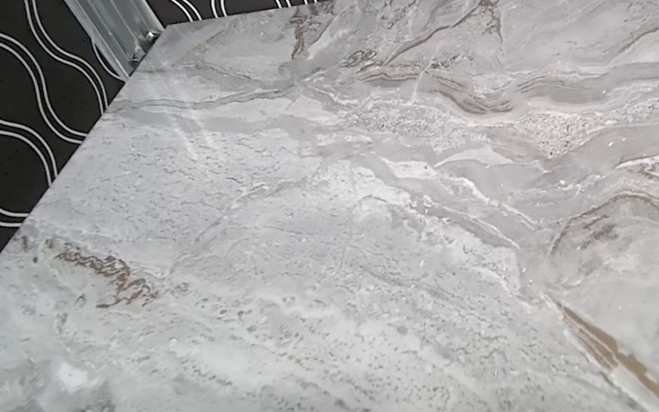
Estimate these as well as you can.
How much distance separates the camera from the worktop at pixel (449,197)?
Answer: Its depth is about 227 mm.
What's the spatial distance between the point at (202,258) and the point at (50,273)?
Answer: Close to 79 mm.
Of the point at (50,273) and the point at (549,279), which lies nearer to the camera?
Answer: The point at (549,279).
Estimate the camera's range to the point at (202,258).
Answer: Roughly 254 mm.
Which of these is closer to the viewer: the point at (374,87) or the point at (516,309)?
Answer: The point at (516,309) is closer to the camera.
